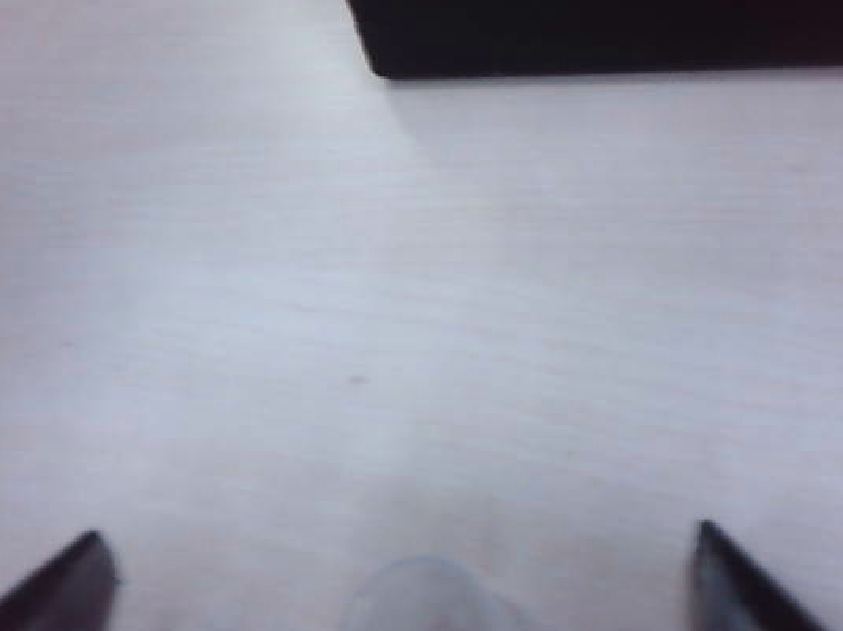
> Give the two-axis move, ignoring depth, that centers the gripper on the lid located at <423, 601>. Answer in inches. Format: JSON Positive means left and down.
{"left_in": 0.0, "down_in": 0.9}
> If the hand keeps moving straight where it points, how far until the fingertips are level with the lid located at <423, 601> (inches)? Format: JSON
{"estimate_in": 0.2}
